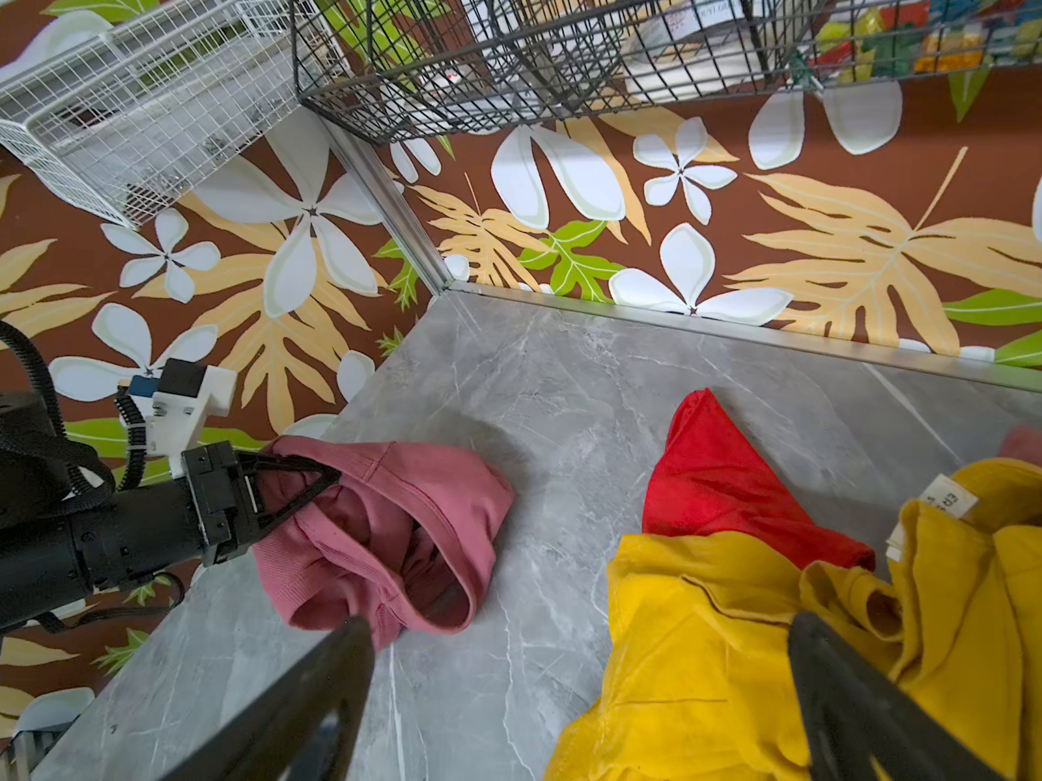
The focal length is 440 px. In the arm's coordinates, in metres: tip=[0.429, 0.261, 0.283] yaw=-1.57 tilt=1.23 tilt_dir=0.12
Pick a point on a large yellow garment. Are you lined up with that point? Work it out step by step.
Large yellow garment: at (1031, 627)
Where the gripper would land if lowered straight down: (689, 737)
Gap right in the image ≈ 0.138 m
Gap up in the image ≈ 0.021 m
Image right, in the arm's axes = (cos(yaw), sin(yaw)) = (cos(-1.57), sin(-1.57)) = (0.001, -1.000)
Image up, in the arm's axes = (-sin(yaw), cos(yaw)) = (1.000, 0.001)
Move = gap right × image right + gap up × image up = 0.138 × (0.001, -1.000) + 0.021 × (1.000, 0.001) = (0.021, -0.138) m
New position = tip + move = (0.429, 0.261) + (0.021, -0.138) = (0.450, 0.123) m
Length of the move = √(0.021² + (-0.138)²) = 0.140 m
Lined up (within 0.02 m)? 0.140 ≥ 0.02, so no
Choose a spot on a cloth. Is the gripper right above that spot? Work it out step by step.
Cloth: at (384, 554)
Where the gripper would land if lowered straight down: (689, 737)
Gap right in the image ≈ -0.251 m
Gap up in the image ≈ 0.138 m
Image right, in the arm's axes = (cos(yaw), sin(yaw)) = (cos(-1.57), sin(-1.57)) = (0.001, -1.000)
Image up, in the arm's axes = (-sin(yaw), cos(yaw)) = (1.000, 0.001)
Move = gap right × image right + gap up × image up = -0.251 × (0.001, -1.000) + 0.138 × (1.000, 0.001) = (0.138, 0.251) m
New position = tip + move = (0.429, 0.261) + (0.138, 0.251) = (0.567, 0.512) m
Length of the move = √(0.138² + 0.251²) = 0.286 m
Lined up (within 0.02 m)? 0.286 ≥ 0.02, so no
